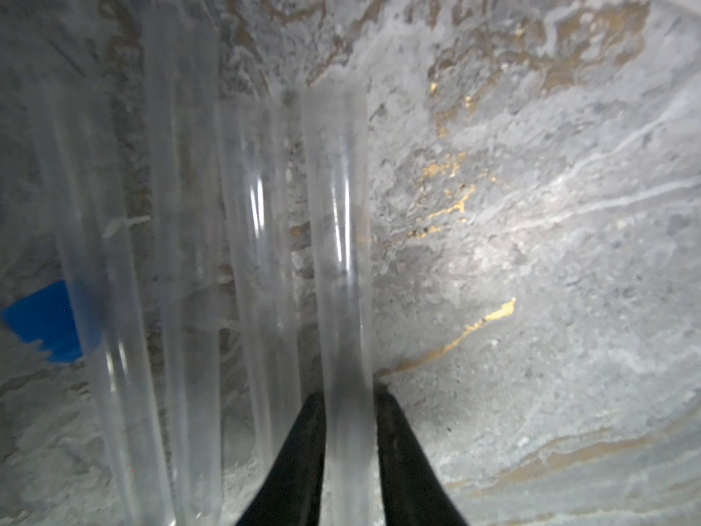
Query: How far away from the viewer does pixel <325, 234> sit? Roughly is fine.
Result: 82 mm
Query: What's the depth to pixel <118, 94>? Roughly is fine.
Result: 74 mm
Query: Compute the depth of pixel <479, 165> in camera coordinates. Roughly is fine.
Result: 74 mm
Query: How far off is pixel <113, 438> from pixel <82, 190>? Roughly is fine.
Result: 83 mm
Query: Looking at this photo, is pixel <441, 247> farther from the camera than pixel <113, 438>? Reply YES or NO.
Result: NO
